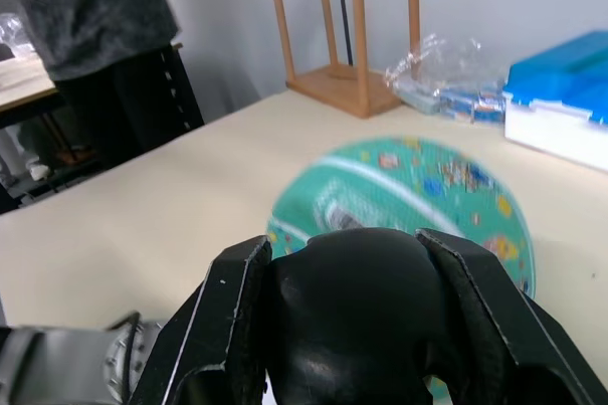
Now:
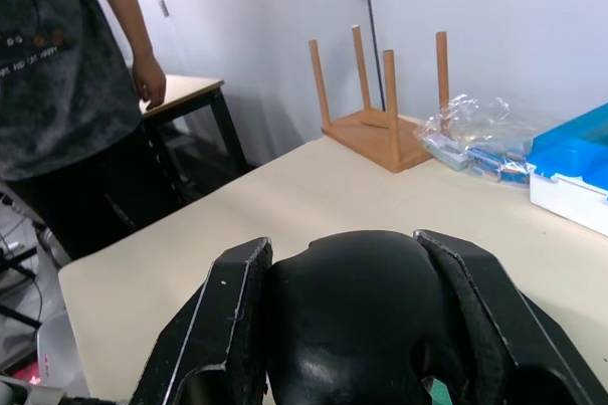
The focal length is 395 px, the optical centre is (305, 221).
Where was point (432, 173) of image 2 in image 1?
[403, 118]
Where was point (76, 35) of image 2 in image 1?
out of view
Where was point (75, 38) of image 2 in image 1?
out of view
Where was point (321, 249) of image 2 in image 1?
on the gripper
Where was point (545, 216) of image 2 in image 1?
[522, 151]
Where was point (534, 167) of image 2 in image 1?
[510, 96]
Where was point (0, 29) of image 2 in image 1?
out of view
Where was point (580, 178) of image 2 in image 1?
[559, 102]
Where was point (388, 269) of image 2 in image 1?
on the gripper
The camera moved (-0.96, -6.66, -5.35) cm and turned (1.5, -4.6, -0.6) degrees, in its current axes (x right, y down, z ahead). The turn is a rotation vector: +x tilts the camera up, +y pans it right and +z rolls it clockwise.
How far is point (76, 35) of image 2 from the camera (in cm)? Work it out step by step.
Same point in image 1: out of view, so can't triangulate
Depth ≈ 86.3 cm
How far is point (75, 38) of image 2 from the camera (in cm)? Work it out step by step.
Same point in image 1: out of view, so can't triangulate
Depth ≈ 86.4 cm
